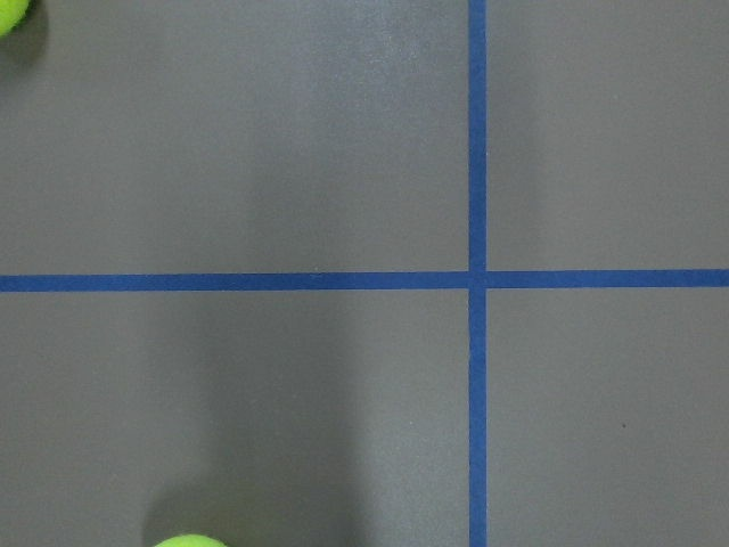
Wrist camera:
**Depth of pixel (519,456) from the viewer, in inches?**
12.1 in

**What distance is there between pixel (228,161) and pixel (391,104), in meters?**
0.101 m

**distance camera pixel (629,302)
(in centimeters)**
30.2 cm

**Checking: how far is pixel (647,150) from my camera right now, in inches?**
11.8 in

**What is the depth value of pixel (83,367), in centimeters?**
31.8 cm

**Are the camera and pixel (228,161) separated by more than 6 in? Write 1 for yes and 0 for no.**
1

